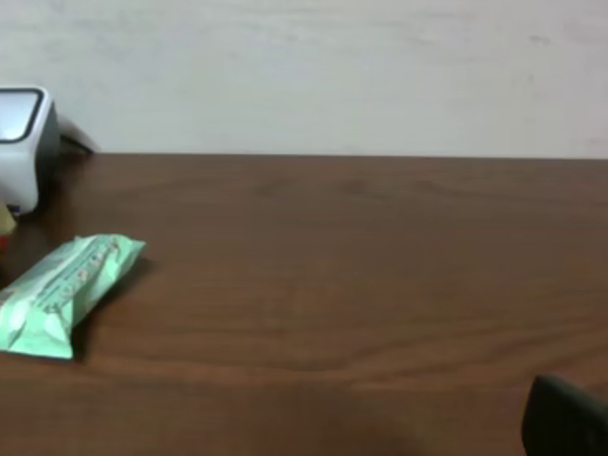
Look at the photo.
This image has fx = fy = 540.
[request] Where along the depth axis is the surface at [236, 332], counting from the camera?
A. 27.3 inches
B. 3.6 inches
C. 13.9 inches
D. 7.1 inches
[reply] C
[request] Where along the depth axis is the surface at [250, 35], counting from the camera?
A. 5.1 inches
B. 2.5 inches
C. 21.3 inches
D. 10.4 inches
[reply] C
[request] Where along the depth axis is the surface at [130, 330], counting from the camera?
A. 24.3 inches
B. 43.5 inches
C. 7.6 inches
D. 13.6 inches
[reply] D
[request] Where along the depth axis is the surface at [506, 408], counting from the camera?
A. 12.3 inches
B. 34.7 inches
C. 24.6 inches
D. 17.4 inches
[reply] A
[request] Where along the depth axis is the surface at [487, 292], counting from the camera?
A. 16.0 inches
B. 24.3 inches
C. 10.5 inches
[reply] A
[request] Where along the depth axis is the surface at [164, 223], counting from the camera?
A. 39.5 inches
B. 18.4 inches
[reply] B
